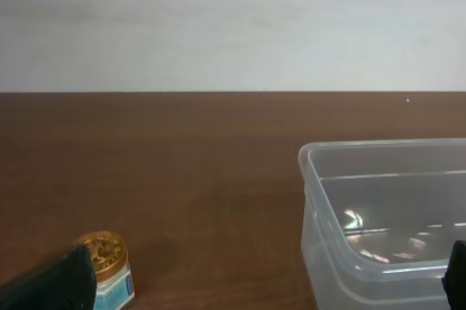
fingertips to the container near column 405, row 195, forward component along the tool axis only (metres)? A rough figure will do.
approximately 0.20 metres
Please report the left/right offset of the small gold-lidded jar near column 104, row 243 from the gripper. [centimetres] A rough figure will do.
12 centimetres to the left
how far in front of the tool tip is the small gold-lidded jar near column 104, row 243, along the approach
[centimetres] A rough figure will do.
approximately 12 centimetres
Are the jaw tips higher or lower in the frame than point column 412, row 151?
lower
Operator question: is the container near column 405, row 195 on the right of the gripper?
yes
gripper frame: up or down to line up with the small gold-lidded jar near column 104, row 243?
down
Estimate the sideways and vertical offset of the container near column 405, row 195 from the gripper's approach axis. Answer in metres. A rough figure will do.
0.12 metres to the right; 0.13 metres down
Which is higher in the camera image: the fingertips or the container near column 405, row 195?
the container near column 405, row 195
